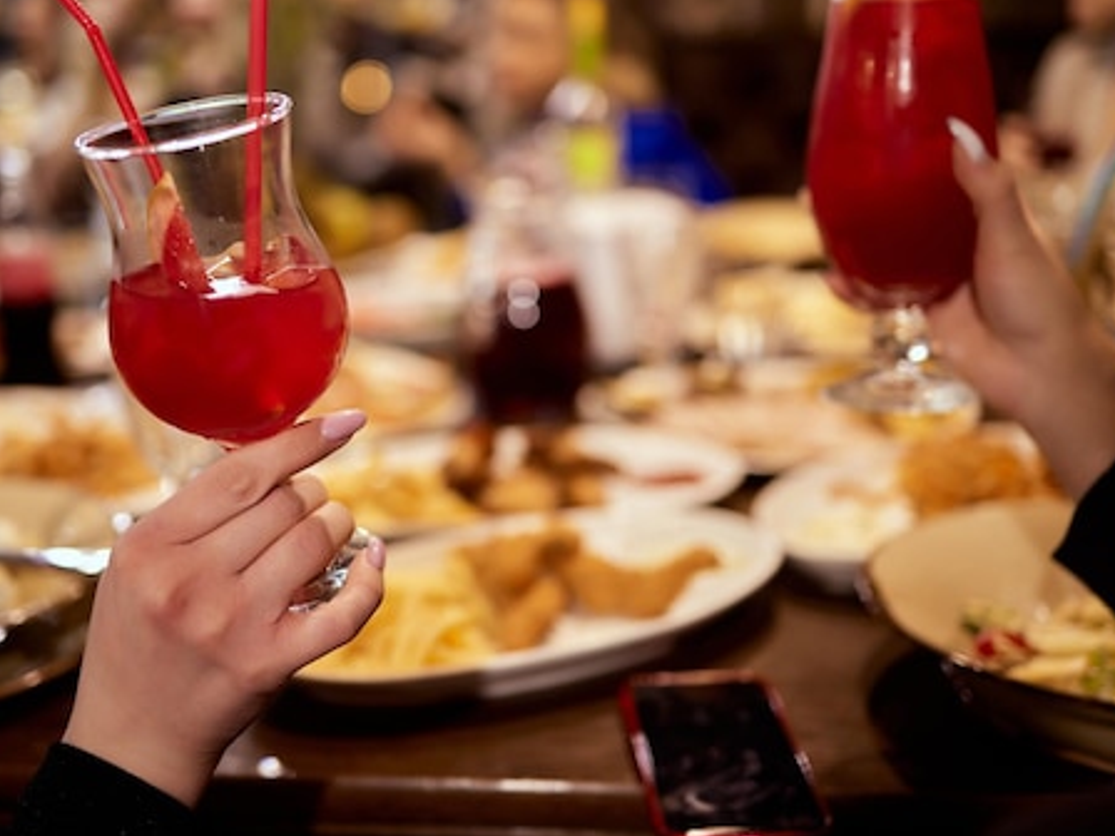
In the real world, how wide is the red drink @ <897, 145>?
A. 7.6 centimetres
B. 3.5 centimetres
A
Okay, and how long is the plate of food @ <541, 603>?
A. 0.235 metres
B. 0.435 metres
A
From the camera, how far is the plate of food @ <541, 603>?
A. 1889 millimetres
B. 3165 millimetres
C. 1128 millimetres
C
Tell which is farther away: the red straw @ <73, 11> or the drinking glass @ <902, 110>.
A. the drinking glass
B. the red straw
A
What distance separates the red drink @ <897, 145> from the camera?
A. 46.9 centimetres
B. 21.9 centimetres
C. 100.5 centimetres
C
